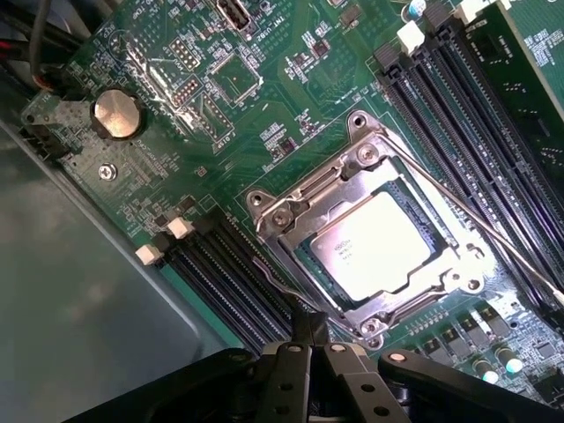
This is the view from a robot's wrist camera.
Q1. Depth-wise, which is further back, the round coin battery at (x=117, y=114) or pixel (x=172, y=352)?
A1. Farther: pixel (x=172, y=352)

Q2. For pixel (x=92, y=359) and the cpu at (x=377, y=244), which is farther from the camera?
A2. Farther: pixel (x=92, y=359)

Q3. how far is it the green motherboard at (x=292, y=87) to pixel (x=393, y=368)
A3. It comes to 11.0 cm.

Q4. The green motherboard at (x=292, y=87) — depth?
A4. It's roughly 14.4 cm from the lens.

